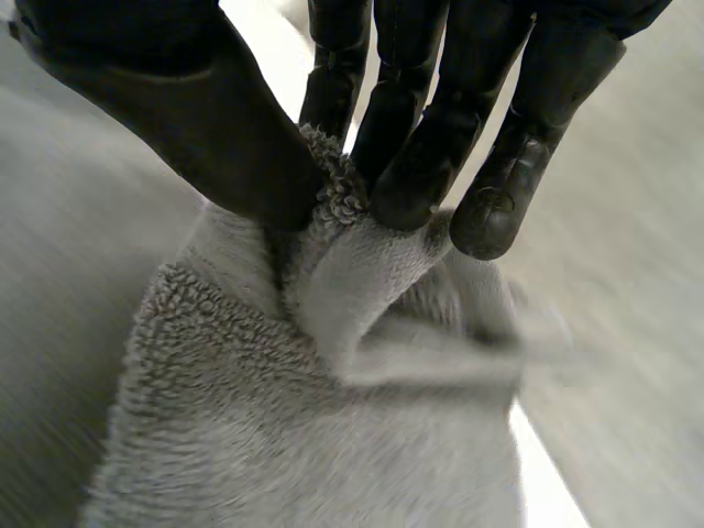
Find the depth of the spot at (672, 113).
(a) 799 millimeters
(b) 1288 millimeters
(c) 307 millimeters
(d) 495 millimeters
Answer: (d)
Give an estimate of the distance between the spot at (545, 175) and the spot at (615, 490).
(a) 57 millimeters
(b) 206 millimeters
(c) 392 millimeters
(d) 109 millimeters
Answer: (c)
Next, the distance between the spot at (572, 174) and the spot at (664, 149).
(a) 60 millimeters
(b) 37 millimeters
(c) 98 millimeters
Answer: (c)
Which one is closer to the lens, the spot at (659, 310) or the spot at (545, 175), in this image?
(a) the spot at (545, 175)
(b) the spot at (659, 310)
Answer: (b)
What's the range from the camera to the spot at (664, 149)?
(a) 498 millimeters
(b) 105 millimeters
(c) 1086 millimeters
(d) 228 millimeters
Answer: (a)
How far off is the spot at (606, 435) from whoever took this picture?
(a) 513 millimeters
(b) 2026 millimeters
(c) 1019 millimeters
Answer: (a)
